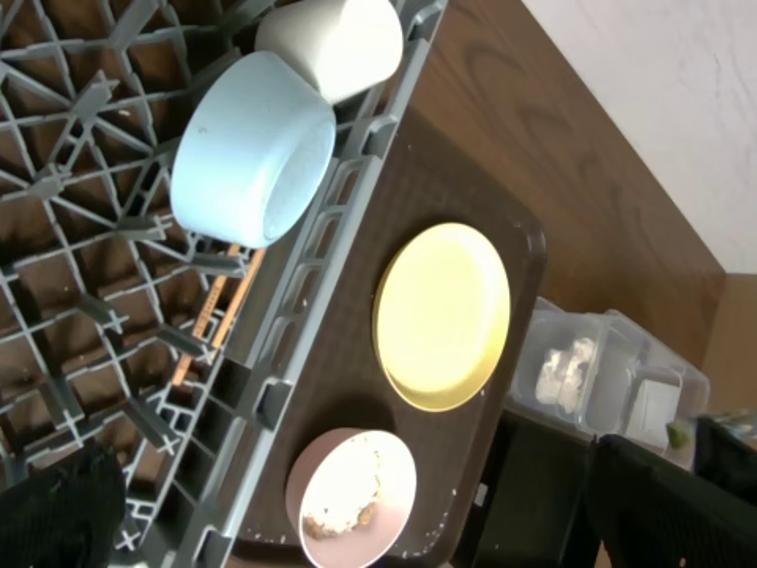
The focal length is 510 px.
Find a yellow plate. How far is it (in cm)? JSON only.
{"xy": [442, 306], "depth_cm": 51.7}
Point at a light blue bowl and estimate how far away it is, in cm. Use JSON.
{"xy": [253, 158], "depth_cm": 26.3}
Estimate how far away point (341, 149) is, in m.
0.380
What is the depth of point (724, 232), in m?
0.860
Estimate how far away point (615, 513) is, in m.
0.087
